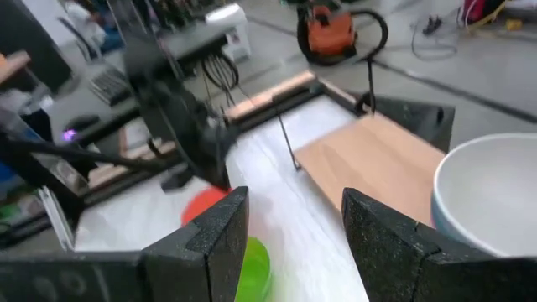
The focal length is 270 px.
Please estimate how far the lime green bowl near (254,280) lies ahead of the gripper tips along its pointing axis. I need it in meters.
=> The lime green bowl near (254,280): 0.236 m.
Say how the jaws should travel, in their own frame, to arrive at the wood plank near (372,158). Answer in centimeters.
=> It's 17.2 cm right, 12.7 cm down and 36.1 cm forward.
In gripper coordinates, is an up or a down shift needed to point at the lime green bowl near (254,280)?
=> You'd move down.
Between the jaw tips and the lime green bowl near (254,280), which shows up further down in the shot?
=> In the shot, the lime green bowl near (254,280) appears further down.
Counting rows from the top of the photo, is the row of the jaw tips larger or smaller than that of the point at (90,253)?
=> The row number is smaller for the jaw tips.
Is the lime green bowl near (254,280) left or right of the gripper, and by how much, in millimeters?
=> Looks like 36 mm left.
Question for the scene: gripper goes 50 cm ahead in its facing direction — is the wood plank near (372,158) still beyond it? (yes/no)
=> No
